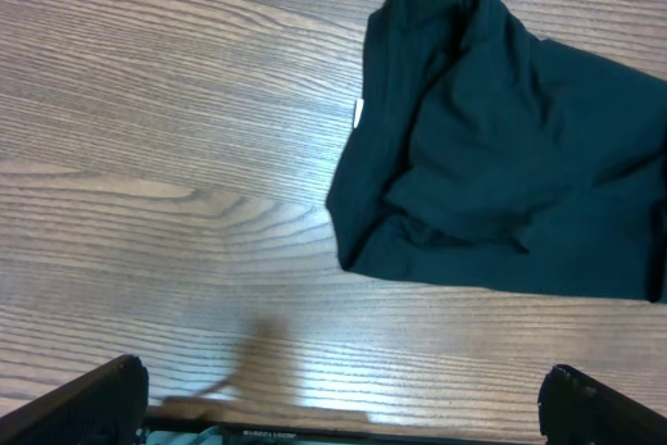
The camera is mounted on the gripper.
the black fabric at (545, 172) distance along gripper axis: 0.30 metres.
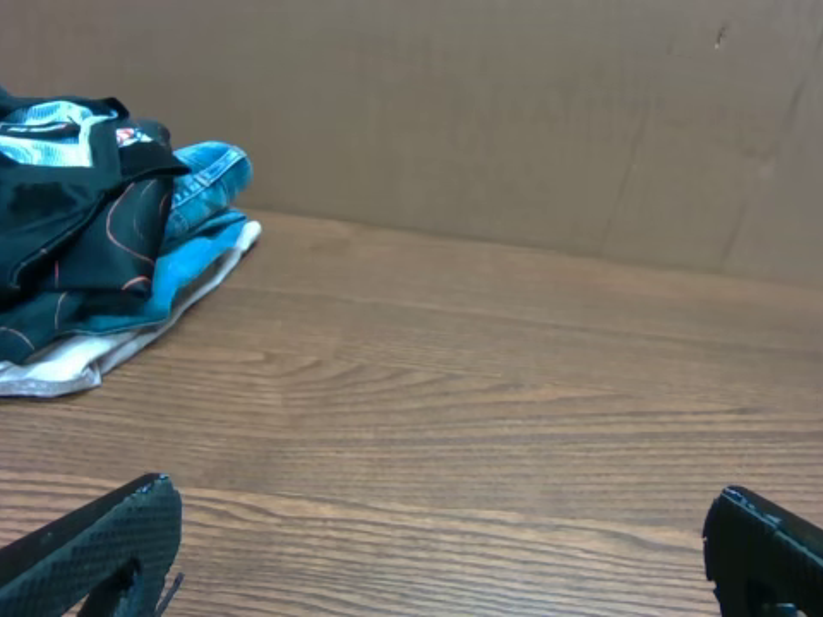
the black cloth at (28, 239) distance along gripper axis: 0.23 metres.
